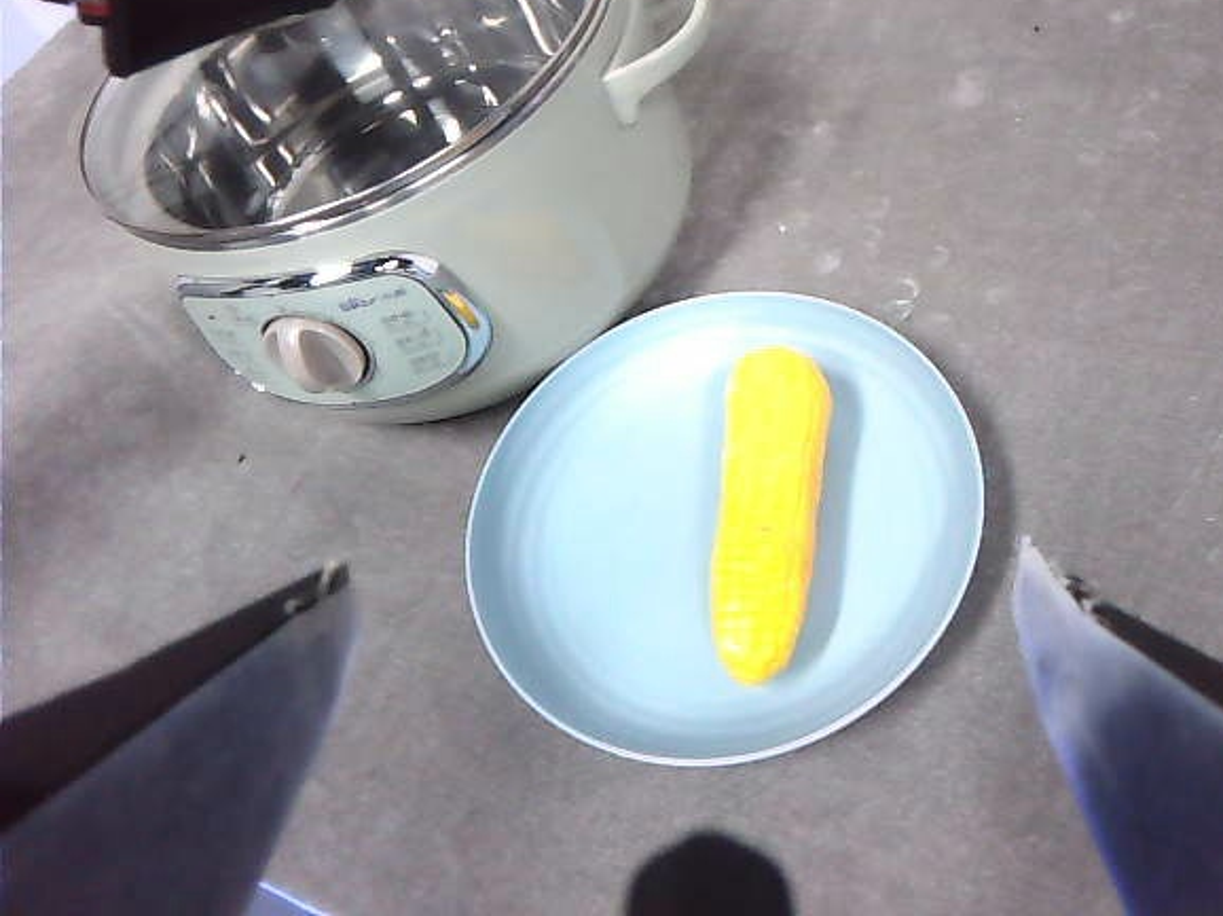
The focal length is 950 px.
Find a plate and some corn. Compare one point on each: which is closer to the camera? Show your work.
Plate: pixel (591, 536), depth ≈ 38.9 cm
Corn: pixel (771, 508), depth ≈ 33.7 cm
Compare the depths: 33.7 < 38.9
Closer: corn
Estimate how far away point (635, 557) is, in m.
0.379
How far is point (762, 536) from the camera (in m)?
0.332
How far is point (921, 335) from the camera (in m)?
0.413
